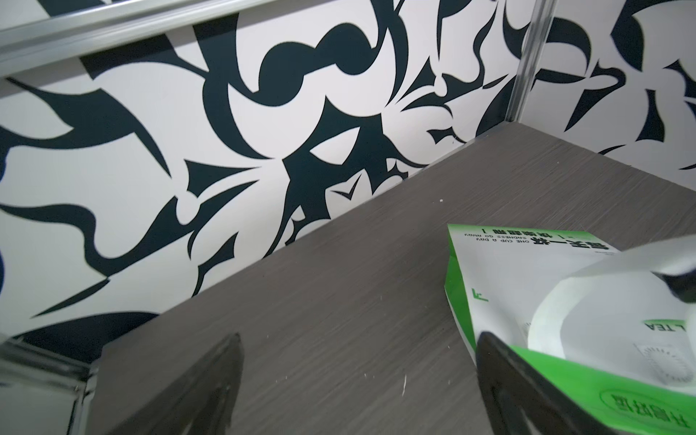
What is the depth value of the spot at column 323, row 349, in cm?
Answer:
38.4 cm
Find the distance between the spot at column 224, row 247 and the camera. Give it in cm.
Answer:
47.8 cm
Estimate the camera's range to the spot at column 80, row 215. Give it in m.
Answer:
0.338 m
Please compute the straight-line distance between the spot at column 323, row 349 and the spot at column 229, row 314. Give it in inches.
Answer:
7.7 in
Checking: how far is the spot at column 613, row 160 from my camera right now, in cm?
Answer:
57.0 cm
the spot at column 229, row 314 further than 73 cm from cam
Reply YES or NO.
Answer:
NO
